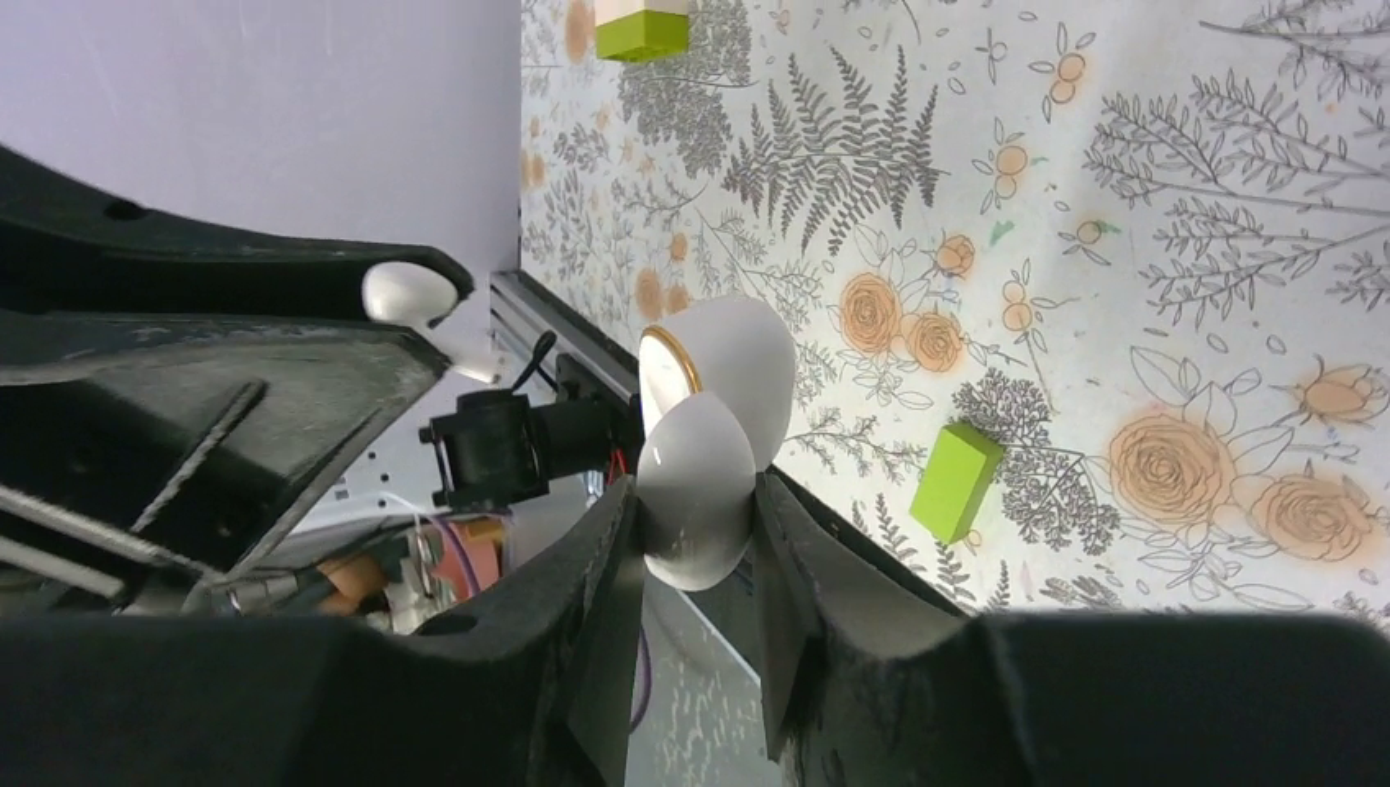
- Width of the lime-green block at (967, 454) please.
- 2.6 centimeters, roughly.
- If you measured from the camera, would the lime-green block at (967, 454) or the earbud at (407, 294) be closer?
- It looks like the earbud is nearer.
